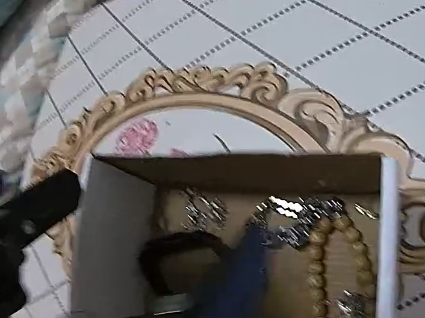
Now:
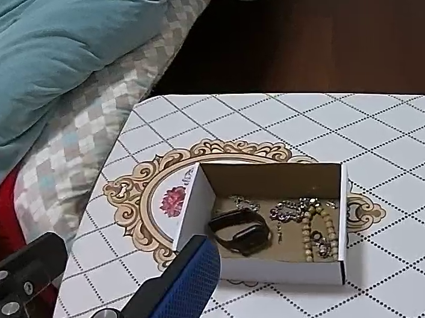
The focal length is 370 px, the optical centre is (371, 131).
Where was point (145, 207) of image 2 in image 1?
hidden
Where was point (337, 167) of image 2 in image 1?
[374, 160]
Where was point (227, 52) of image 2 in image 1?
out of view
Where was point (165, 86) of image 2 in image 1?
out of view
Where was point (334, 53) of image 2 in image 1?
out of view
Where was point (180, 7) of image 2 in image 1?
out of view
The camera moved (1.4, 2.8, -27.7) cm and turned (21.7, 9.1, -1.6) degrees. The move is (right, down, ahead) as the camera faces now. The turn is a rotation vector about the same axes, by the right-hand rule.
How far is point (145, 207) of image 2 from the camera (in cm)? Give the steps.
In image 1: hidden, so can't triangulate
Depth ≈ 43.6 cm
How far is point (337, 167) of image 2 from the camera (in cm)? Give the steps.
In image 1: (374, 160)
Lens distortion: small
With the camera's turn undone = (374, 160) rotated by (-21.7, -9.1, 1.6) degrees = (308, 314)
Shift in y = 314 - 167 = 147 px
Pixels from centre = 314 - 131 = 183 px
Depth = (focal length · move down - pixels from centre · move ahead) / shift = (370 · 2.8 - 183 · (-27.7)) / 147 = (1036 - (-5069.1)) / 147 = 6105.1 / 147 = 41.5 cm
